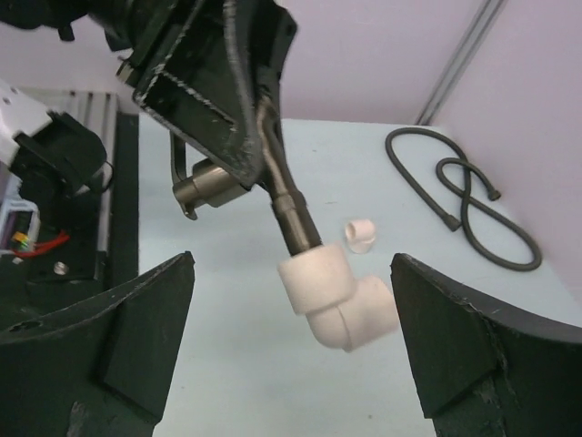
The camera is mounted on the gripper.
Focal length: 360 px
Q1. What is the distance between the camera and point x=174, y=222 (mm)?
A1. about 518 mm

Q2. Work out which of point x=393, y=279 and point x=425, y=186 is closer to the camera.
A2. point x=393, y=279

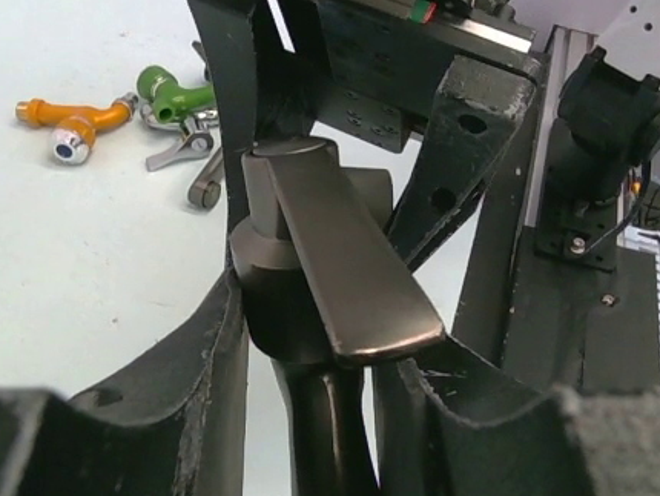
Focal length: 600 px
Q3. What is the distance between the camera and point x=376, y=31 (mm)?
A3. about 155 mm

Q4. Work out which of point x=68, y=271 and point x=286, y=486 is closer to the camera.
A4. point x=286, y=486

